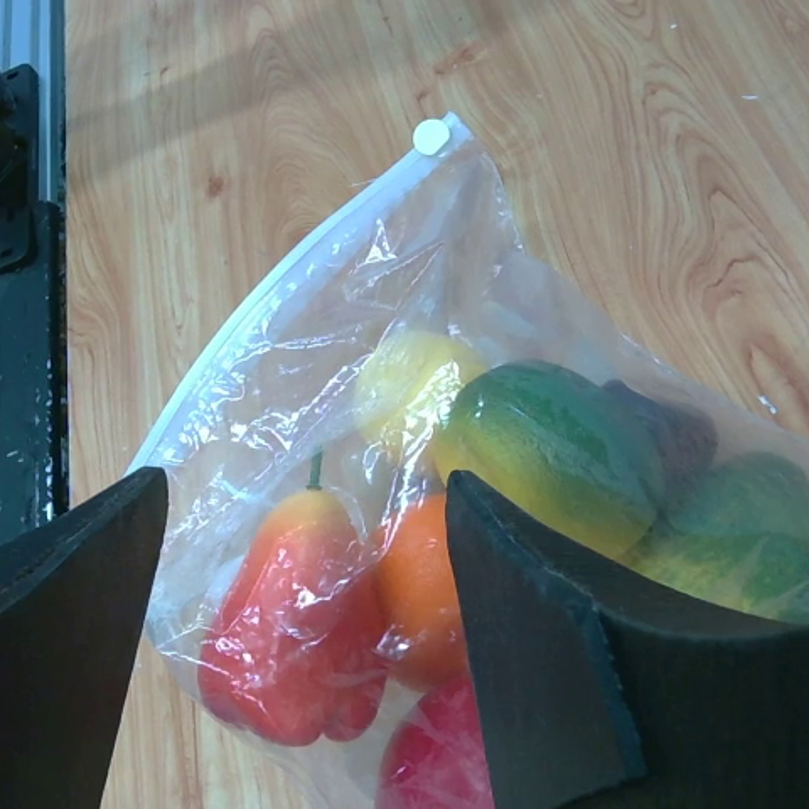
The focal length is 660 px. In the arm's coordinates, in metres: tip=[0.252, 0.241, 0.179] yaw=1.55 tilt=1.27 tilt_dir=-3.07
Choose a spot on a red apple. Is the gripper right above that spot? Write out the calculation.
Red apple: at (435, 759)
Going straight down, the gripper lands at: (423, 576)
Error right in the image ≈ 0.012 m
Error up in the image ≈ -0.066 m
Image right, in the arm's axes = (cos(yaw), sin(yaw)) = (cos(1.55), sin(1.55)) = (0.021, 1.000)
Image up, in the arm's axes = (-sin(yaw), cos(yaw)) = (-1.000, 0.021)
Move = error right × image right + error up × image up = 0.012 × (0.021, 1.000) + (-0.066) × (-1.000, 0.021) = (0.066, 0.011) m
Goal = tip + move = (0.252, 0.241) + (0.066, 0.011) = (0.318, 0.252) m
Length of the move = √(0.066² + 0.011²) = 0.067 m
Lined up (within 0.02 m)? 0.067 ≥ 0.02, so no
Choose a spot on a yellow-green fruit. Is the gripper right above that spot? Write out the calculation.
Yellow-green fruit: at (533, 428)
Going straight down, the gripper lands at: (423, 576)
Error right in the image ≈ 0.052 m
Error up in the image ≈ 0.029 m
Image right, in the arm's axes = (cos(yaw), sin(yaw)) = (cos(1.55), sin(1.55)) = (0.021, 1.000)
Image up, in the arm's axes = (-sin(yaw), cos(yaw)) = (-1.000, 0.021)
Move = error right × image right + error up × image up = 0.052 × (0.021, 1.000) + 0.029 × (-1.000, 0.021) = (-0.028, 0.053) m
Goal = tip + move = (0.252, 0.241) + (-0.028, 0.053) = (0.224, 0.294) m
Length of the move = √((-0.028)² + 0.053²) = 0.060 m
Lined up (within 0.02 m)? 0.060 ≥ 0.02, so no
